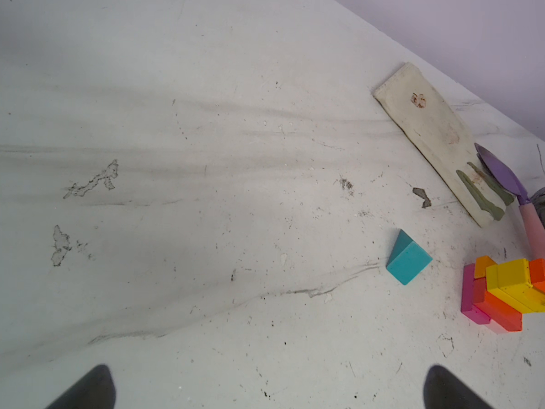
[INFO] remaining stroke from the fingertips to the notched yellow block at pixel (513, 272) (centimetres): 20
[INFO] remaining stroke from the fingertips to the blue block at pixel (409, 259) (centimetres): 21
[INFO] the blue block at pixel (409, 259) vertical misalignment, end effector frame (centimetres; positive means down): 11
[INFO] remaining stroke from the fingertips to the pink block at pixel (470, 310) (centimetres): 20
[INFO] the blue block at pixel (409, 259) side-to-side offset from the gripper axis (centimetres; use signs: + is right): 15
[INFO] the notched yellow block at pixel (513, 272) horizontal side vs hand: right
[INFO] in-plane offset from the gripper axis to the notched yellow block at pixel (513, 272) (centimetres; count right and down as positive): 26, 11
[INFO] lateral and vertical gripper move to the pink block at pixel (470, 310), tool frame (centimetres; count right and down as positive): 23, 17
